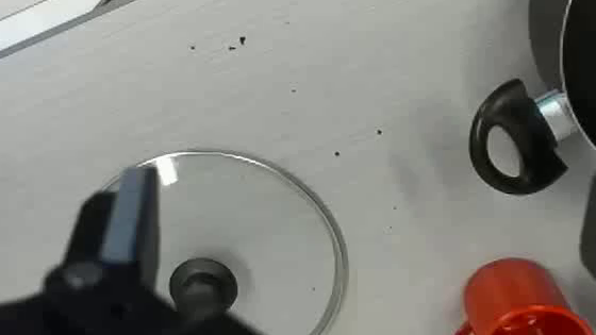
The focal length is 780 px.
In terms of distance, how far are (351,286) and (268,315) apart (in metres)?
0.083

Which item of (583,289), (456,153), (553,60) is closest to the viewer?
(553,60)

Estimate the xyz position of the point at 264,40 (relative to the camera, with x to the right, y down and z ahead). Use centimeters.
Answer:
(-2.8, -10.4, 63.3)

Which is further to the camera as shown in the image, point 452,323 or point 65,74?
point 452,323

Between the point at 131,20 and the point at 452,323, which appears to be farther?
the point at 452,323

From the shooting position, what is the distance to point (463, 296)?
743 millimetres

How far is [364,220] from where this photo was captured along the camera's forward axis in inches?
27.81

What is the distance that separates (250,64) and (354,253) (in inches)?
7.97

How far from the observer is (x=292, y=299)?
0.740 metres

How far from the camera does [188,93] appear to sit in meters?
0.650

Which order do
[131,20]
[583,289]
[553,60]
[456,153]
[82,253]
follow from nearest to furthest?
[82,253], [553,60], [131,20], [456,153], [583,289]

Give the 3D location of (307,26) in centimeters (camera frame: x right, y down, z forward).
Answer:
(0.7, -11.5, 62.9)

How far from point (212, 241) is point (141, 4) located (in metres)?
0.225

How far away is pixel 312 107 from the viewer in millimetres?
658

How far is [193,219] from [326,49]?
0.195 meters

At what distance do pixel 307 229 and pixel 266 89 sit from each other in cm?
13.6

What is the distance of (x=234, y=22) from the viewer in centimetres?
62.5

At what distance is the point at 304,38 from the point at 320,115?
0.068 metres

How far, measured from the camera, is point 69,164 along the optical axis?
0.676m

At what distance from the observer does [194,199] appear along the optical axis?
2.266 ft

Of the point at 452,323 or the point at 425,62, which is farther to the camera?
the point at 452,323

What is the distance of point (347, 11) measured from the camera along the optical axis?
0.624m

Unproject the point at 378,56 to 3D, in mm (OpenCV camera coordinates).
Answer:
(65, -91, 640)
